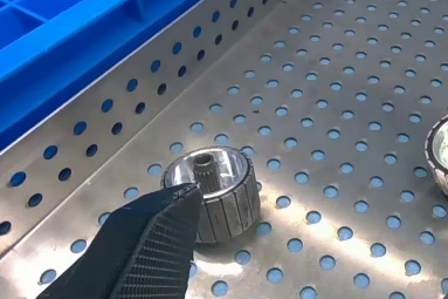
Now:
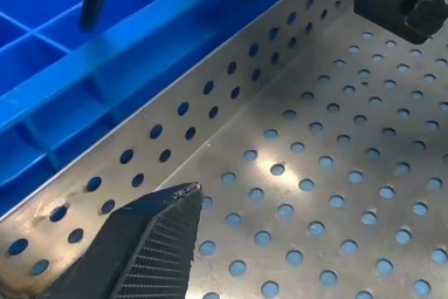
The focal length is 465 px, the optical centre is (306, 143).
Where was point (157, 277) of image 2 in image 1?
on the gripper
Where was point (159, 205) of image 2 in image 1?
on the gripper
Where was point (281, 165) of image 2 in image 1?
hidden
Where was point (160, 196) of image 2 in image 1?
on the gripper
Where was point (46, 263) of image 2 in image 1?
out of view
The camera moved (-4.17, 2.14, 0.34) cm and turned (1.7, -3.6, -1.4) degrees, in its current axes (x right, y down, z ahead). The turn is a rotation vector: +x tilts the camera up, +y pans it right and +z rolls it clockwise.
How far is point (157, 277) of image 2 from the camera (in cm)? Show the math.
Match in image 1: it moves with the camera, so can't triangulate
Depth by eye ≈ 7.4 cm
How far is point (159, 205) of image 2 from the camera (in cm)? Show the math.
Match in image 1: it moves with the camera, so can't triangulate
Depth by eye ≈ 7.9 cm
